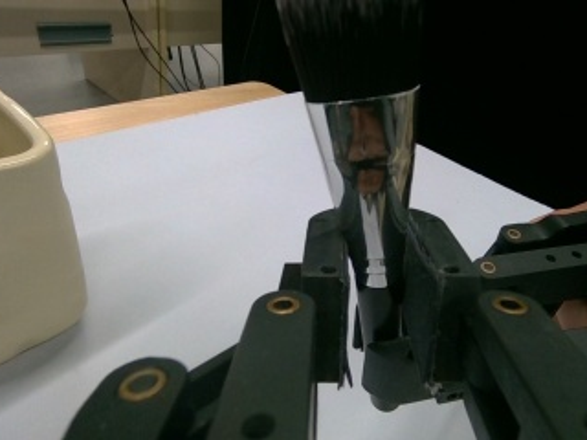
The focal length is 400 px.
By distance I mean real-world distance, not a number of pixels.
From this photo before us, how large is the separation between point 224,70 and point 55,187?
54.34 inches

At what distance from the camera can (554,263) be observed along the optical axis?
0.126 metres

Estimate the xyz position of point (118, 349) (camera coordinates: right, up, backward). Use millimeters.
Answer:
(-92, -69, -220)

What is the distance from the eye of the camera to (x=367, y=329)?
3.88 inches

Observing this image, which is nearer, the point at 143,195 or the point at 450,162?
the point at 143,195

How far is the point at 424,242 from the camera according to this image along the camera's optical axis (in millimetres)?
83

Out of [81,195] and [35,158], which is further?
[81,195]

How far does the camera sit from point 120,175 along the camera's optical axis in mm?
344

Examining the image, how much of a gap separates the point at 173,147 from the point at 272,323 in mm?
356

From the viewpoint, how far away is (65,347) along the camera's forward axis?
217mm

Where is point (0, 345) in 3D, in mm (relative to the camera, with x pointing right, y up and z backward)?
(-133, -57, -194)

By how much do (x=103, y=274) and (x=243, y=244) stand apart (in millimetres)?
92

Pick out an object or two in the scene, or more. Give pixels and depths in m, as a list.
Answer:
- chrome ferrule (365, 165): 0.077 m

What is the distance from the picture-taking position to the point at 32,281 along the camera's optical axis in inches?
7.29

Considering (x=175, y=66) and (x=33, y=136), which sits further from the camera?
(x=175, y=66)

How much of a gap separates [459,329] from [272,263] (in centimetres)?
22.0

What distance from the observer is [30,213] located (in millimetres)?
168

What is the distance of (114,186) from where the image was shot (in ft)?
1.086
